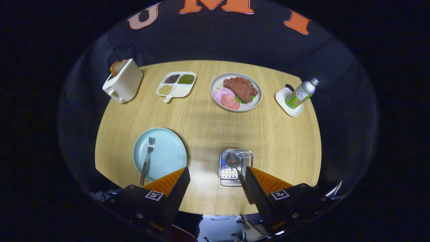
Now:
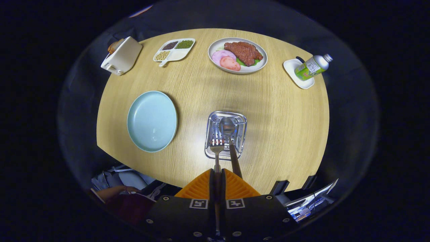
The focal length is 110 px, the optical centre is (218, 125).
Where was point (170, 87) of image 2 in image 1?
[176, 125]
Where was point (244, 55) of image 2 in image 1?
[242, 92]
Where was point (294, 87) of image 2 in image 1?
[286, 116]
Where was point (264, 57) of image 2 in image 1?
[259, 92]
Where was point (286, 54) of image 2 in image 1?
[277, 85]
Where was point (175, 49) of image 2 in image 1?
[178, 84]
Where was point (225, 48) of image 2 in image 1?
[224, 85]
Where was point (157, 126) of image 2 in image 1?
[166, 161]
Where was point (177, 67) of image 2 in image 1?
[182, 104]
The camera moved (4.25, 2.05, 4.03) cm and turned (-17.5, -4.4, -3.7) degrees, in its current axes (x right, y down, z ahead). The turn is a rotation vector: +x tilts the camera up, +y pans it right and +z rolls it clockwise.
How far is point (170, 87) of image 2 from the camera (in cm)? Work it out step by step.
Same point in image 1: (176, 125)
Lens distortion: too large to triangulate
Estimated depth ~ 31.2 cm
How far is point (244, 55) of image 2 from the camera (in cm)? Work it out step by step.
Same point in image 1: (242, 92)
Lens distortion: too large to triangulate
Estimated depth ~ 27.3 cm
